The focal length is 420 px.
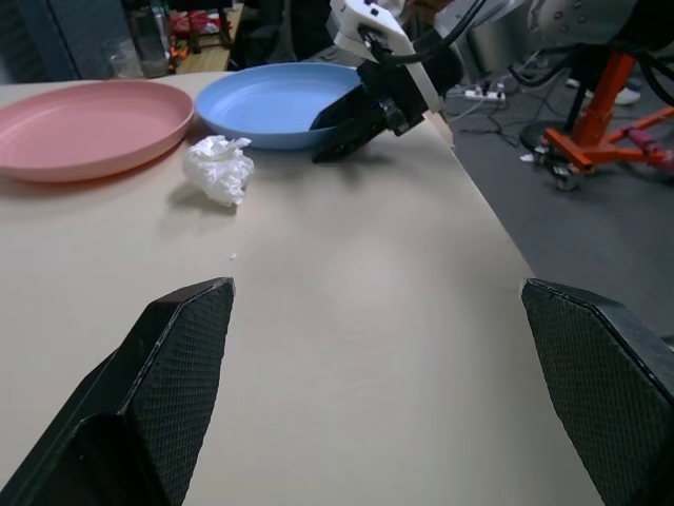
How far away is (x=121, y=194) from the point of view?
1.109 feet

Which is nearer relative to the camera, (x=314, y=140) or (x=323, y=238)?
(x=323, y=238)

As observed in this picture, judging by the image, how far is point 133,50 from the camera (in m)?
1.022

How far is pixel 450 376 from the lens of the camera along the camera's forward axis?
205 mm

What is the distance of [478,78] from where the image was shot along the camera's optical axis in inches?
13.40

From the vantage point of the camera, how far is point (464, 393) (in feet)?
0.647

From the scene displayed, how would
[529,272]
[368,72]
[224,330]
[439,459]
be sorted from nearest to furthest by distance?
[224,330] → [439,459] → [529,272] → [368,72]

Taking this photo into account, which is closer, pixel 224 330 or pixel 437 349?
pixel 224 330

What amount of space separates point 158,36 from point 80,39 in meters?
0.168

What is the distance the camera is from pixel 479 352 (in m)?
0.215

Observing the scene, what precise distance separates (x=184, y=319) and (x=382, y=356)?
15.5cm

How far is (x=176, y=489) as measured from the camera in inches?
2.67

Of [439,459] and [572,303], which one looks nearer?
[572,303]

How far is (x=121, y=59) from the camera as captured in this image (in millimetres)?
1018

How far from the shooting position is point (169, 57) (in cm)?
108.0

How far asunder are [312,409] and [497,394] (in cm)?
8.8

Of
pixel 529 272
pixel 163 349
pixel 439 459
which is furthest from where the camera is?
pixel 529 272

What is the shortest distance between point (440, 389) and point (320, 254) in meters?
0.119

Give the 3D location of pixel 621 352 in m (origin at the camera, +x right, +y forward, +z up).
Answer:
(0.045, 0.066, -0.016)

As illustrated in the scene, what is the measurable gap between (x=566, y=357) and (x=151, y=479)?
0.078m

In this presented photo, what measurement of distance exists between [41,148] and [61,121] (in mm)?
63

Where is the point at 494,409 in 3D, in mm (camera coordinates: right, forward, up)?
(72, 191, -71)

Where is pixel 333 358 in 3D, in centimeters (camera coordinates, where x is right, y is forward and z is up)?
(-0.3, 21.5, -5.4)
